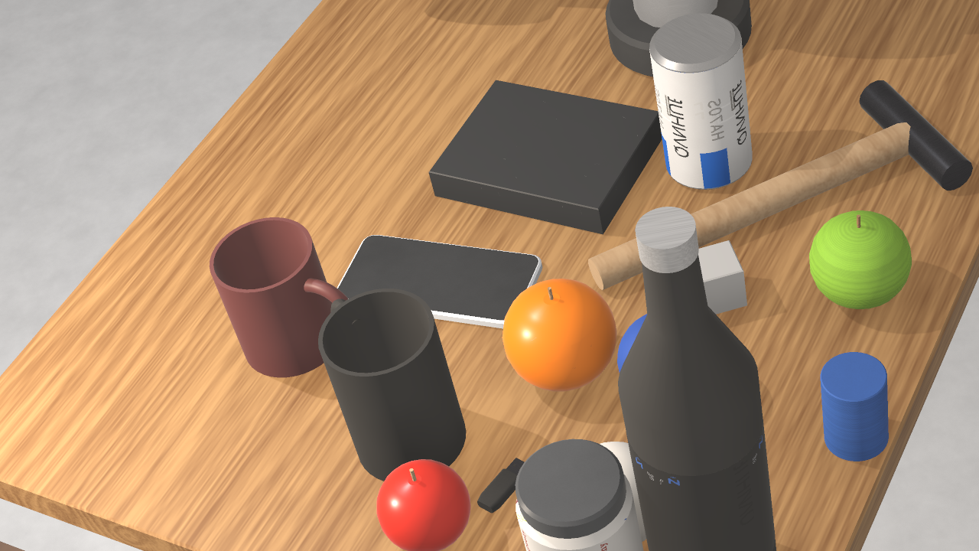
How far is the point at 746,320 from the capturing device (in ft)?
3.978

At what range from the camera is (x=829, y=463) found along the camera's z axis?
1.114 metres

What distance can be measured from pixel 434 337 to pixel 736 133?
12.26 inches

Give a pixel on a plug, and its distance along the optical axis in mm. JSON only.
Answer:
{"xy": [500, 487], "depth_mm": 1137}

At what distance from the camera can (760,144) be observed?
1.337 m

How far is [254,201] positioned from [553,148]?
0.249 meters

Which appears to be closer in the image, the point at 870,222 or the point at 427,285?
the point at 870,222

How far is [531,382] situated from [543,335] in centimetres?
4.2

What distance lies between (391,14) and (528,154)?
0.902 ft

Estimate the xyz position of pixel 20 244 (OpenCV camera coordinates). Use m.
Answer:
(-0.751, -0.050, 2.777)

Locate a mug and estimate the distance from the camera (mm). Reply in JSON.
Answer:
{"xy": [279, 308], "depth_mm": 1204}

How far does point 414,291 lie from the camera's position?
1279mm

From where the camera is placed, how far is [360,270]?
1.305 m

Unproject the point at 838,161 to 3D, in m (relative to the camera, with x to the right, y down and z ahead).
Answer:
(0.256, -0.083, 1.273)

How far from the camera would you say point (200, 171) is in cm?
143.4

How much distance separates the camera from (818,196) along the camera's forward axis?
128.6cm

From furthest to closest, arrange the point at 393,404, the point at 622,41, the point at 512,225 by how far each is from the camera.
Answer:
the point at 622,41 → the point at 512,225 → the point at 393,404

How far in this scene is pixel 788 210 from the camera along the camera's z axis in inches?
50.44

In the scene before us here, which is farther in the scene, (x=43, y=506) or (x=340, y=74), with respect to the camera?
(x=340, y=74)
